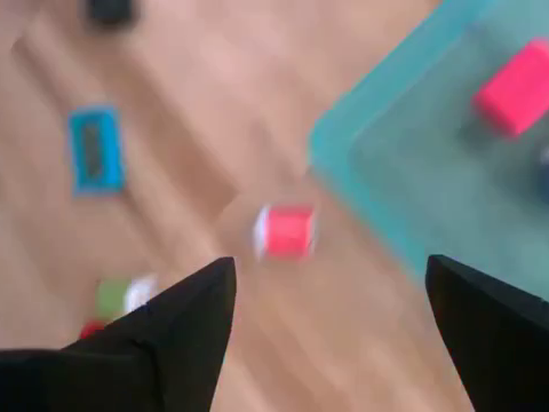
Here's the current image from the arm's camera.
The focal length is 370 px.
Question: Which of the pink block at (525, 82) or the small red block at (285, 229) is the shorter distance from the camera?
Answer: the pink block

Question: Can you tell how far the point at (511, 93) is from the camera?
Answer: about 18.3 centimetres

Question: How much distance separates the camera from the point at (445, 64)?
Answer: about 22.3 centimetres

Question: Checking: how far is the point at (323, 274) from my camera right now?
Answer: about 25.9 centimetres

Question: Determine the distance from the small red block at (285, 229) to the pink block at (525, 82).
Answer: about 15.6 centimetres

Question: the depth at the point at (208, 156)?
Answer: about 28.1 centimetres

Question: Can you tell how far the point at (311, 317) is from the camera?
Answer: about 26.4 centimetres

